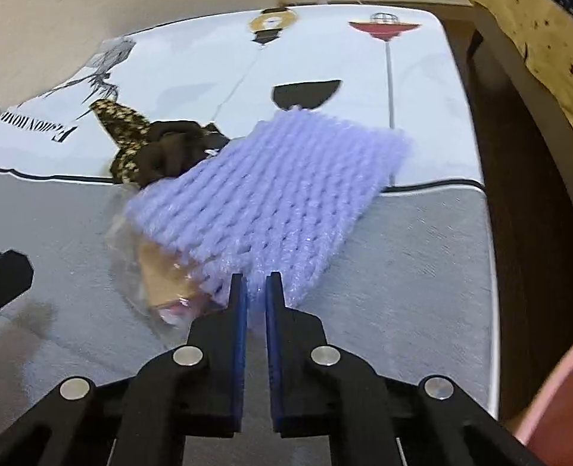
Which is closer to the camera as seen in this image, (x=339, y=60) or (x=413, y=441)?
(x=413, y=441)

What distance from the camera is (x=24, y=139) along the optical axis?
0.306 m

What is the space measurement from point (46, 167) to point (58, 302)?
161 mm

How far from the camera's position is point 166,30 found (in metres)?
0.445

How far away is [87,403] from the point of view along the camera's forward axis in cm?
6.1

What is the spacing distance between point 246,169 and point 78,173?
0.550 ft

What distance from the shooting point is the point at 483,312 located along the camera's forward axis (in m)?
0.134

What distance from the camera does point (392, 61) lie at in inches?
11.23

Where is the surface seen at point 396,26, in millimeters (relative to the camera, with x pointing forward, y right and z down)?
(337, 124, -218)

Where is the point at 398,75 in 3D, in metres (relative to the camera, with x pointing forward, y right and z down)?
(0.267, 0.093, -0.124)

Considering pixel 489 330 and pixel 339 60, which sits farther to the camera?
pixel 339 60

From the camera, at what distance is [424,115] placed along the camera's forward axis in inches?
8.94

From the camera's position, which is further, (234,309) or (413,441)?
(234,309)

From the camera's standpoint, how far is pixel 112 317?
0.167m

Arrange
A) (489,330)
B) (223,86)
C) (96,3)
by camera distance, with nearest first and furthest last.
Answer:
1. (489,330)
2. (223,86)
3. (96,3)

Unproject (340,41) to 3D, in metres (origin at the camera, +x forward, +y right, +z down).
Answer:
(0.327, 0.057, -0.189)

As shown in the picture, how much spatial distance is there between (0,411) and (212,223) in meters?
0.156

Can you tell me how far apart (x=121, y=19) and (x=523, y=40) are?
2.380 feet

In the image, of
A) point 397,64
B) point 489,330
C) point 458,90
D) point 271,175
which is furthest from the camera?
point 397,64

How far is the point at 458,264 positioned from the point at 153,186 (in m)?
0.147

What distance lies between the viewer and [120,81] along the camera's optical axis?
0.364m

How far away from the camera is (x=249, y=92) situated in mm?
290

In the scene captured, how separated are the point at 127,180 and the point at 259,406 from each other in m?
0.141
